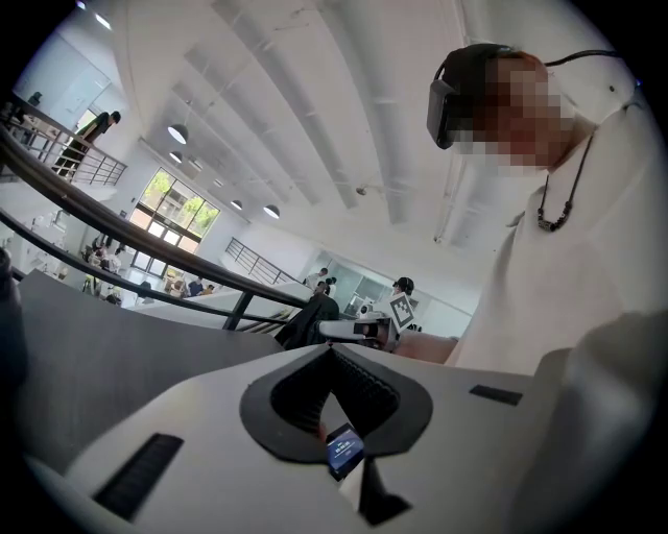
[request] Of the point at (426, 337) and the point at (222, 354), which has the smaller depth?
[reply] The point at (426, 337), by the look of it.
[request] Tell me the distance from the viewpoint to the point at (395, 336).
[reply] It's roughly 10.9 in from the lens.
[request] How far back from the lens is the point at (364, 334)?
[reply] It's roughly 10.9 in from the lens.
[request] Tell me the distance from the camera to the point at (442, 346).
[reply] Estimated at 11.2 in.
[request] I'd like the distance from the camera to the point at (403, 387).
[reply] 2.3 in.
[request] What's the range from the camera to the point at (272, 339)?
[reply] That's 34.6 in.
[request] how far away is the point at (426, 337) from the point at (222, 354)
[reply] Roughly 27.4 in.
